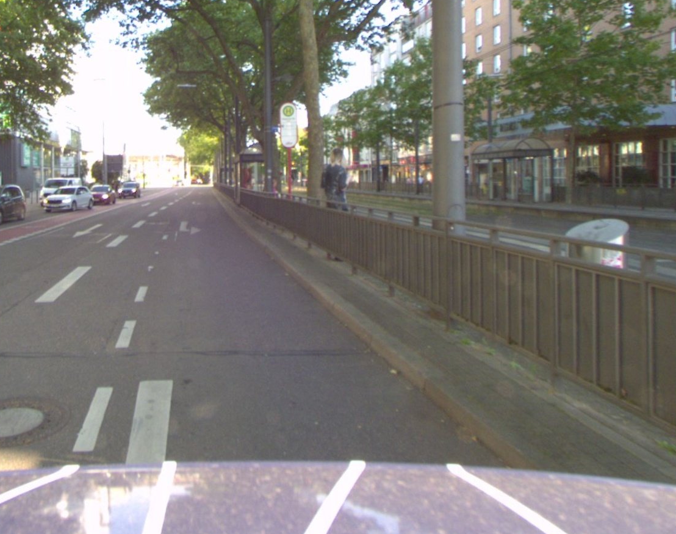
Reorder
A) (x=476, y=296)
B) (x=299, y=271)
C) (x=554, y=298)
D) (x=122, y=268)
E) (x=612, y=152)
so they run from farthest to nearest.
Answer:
(x=612, y=152), (x=122, y=268), (x=299, y=271), (x=476, y=296), (x=554, y=298)

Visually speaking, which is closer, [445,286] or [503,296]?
[503,296]

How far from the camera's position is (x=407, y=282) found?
630 centimetres

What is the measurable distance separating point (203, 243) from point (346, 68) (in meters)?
35.2

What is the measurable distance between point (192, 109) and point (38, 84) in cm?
2111

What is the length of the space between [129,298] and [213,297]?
1191 mm

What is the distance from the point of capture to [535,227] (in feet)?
68.4

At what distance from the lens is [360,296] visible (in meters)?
7.61

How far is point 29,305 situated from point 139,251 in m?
5.72

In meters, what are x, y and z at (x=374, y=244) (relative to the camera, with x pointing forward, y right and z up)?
(7.18, 0.35, 0.28)

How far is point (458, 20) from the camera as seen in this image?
5418 millimetres

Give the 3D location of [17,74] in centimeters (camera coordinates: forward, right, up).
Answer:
(2426, -1614, 963)

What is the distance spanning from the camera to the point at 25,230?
17.6m

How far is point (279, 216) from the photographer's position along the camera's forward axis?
13666 mm

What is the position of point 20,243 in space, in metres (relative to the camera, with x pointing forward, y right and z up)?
(13.82, -8.75, 0.46)

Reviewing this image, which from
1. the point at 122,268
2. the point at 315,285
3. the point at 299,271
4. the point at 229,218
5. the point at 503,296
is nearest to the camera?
the point at 503,296

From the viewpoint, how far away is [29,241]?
14274mm

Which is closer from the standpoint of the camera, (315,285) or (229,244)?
(315,285)

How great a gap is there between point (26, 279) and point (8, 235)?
9.27 m

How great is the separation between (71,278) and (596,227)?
17.6 meters

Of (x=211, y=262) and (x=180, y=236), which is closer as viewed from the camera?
(x=211, y=262)

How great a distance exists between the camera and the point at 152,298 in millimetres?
7668

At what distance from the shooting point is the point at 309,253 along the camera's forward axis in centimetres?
1089
